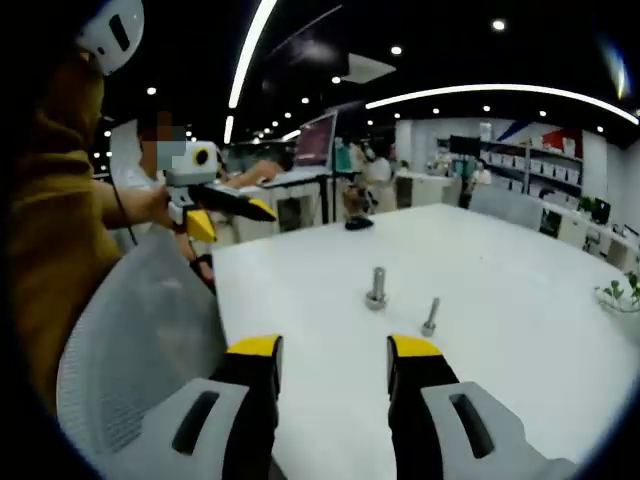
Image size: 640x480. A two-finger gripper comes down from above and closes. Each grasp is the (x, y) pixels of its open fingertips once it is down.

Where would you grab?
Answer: [[362, 289], [392, 284]]

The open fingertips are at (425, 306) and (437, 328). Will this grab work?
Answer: Yes

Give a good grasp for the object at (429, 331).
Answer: [[416, 307], [447, 326]]

